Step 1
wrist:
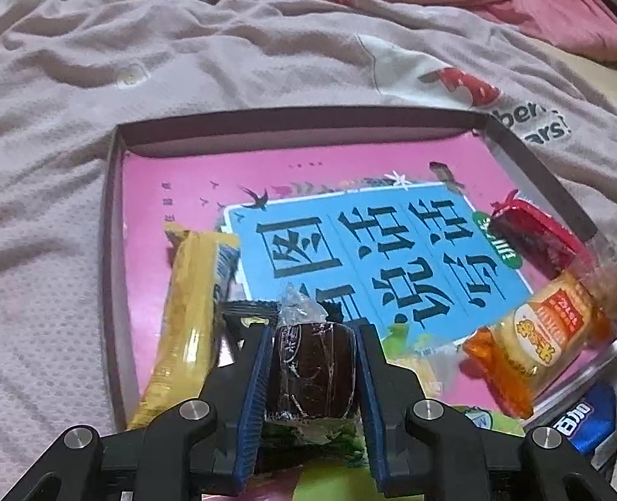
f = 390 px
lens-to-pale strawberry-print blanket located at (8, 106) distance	0.216 meters
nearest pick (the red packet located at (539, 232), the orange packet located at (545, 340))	The orange packet
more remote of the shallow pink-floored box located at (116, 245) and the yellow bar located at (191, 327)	The shallow pink-floored box
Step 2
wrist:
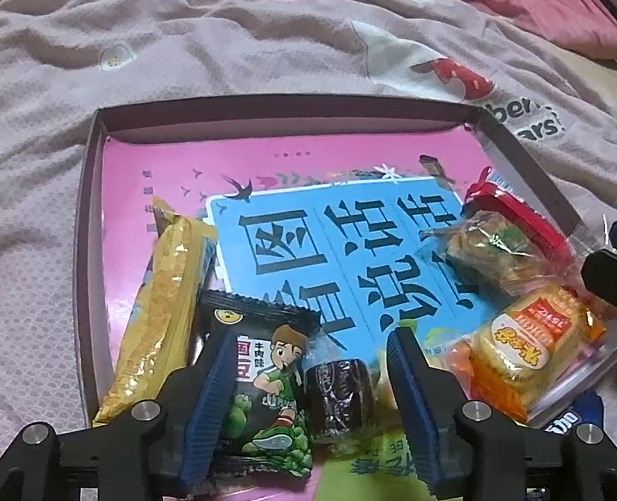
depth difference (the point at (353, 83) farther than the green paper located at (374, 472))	0.202 meters
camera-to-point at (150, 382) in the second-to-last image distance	0.126 meters
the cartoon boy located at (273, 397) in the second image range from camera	0.130 meters
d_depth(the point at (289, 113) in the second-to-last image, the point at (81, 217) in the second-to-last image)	0.060 meters
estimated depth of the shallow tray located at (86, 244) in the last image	0.149 meters
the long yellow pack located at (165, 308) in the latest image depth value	0.137 meters
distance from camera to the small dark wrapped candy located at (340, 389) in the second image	0.133 meters
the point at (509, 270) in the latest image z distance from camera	0.189 meters
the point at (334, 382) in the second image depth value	0.135 meters
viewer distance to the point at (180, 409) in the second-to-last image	0.078 meters
